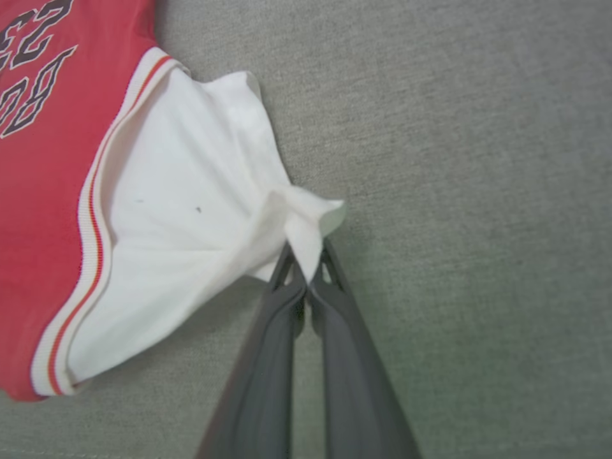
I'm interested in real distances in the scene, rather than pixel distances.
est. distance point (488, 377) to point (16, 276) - 216 millimetres.
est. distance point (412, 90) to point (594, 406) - 127 millimetres.
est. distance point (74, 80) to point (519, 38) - 230 millimetres.
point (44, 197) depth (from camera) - 157 millimetres.
